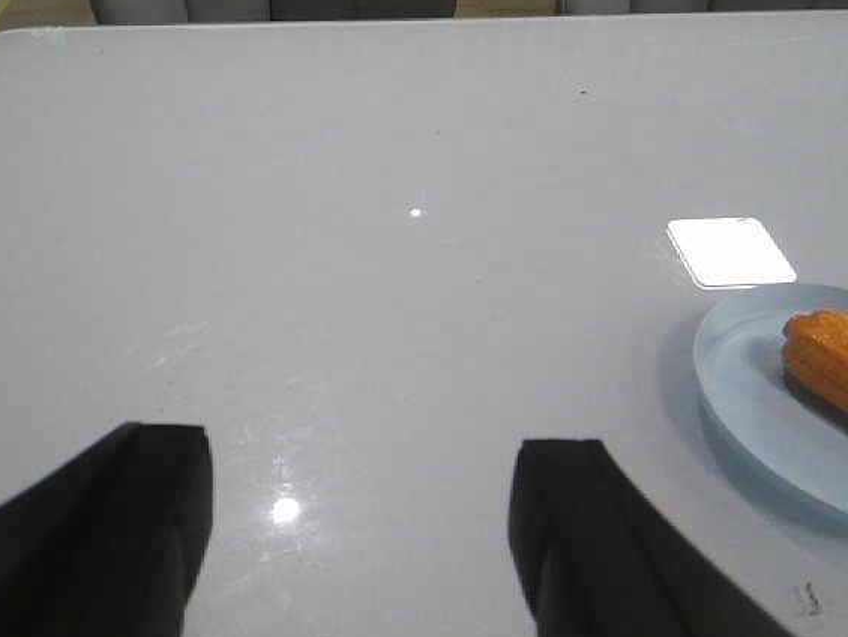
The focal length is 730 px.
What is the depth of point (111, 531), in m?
0.087
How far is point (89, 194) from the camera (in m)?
0.600
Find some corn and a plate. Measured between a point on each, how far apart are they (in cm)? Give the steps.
Corn: at (815, 346), depth ≈ 42.4 cm
Plate: at (773, 427), depth ≈ 42.5 cm
Difference in the image plane ≈ 5.2 cm
Depth difference = 42.5 - 42.4 = 0.1 cm
Total distance = √(difference in the image plane² + depth difference²) = √(5.2² + 0.1²) = 5.2 cm
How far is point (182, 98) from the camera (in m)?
0.713
